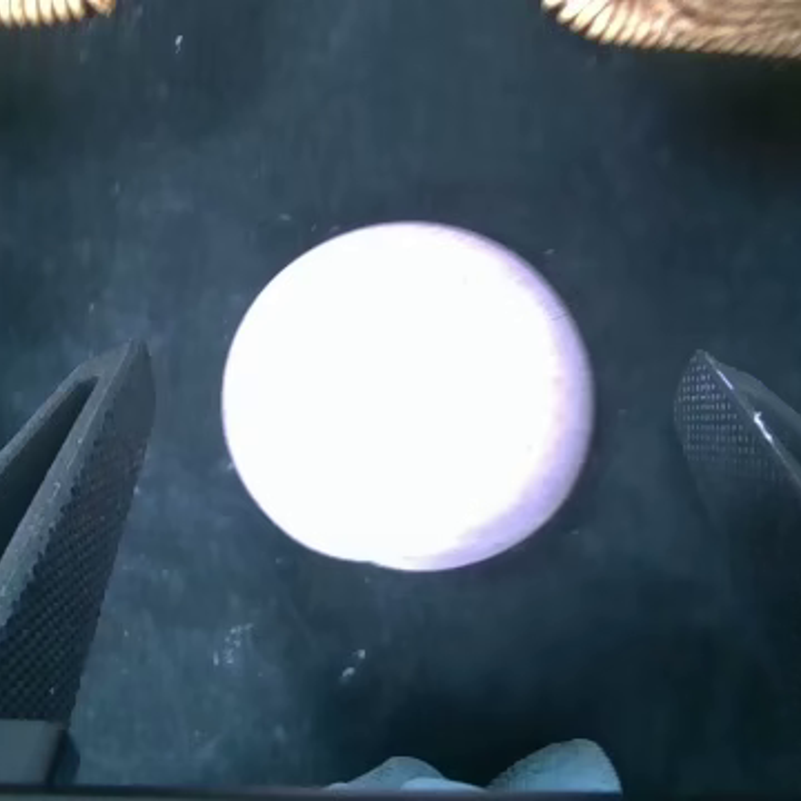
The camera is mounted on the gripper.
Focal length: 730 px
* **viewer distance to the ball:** 0.12 meters.
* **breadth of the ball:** 0.06 meters.
